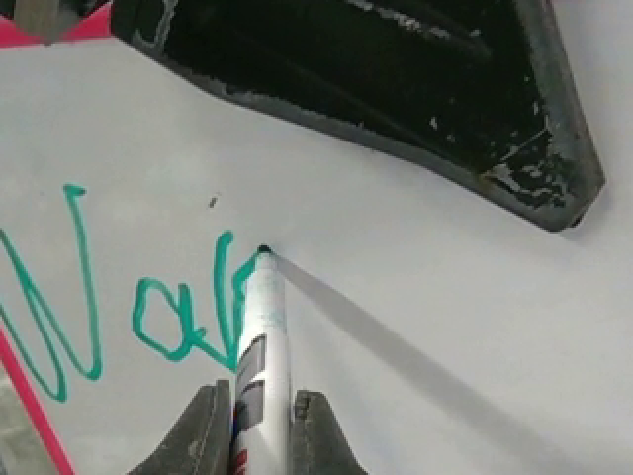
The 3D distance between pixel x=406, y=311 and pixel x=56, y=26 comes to 9.5 cm.
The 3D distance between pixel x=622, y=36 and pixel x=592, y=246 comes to 4.0 cm.
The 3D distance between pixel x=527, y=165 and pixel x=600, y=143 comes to 1.4 cm.
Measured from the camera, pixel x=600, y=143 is 15.2 cm away.
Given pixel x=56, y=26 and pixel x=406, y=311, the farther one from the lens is pixel x=406, y=311.
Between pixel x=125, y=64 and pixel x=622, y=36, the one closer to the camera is pixel x=622, y=36.
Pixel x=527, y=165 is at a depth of 15.0 cm.
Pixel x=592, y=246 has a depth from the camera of 16.3 cm.
